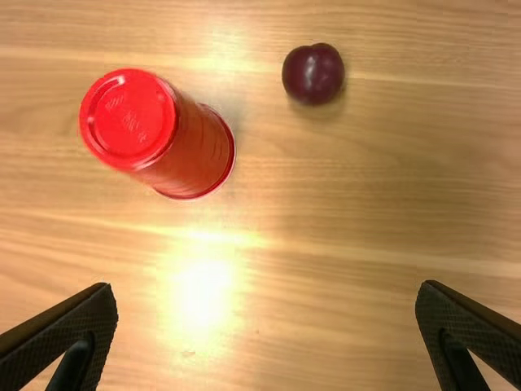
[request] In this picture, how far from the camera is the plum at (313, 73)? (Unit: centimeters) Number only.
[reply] 25.6
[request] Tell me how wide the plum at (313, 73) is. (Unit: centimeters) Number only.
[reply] 5.2
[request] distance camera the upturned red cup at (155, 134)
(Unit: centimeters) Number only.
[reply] 19.1
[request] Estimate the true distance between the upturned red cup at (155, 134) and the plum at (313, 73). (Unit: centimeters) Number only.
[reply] 13.8
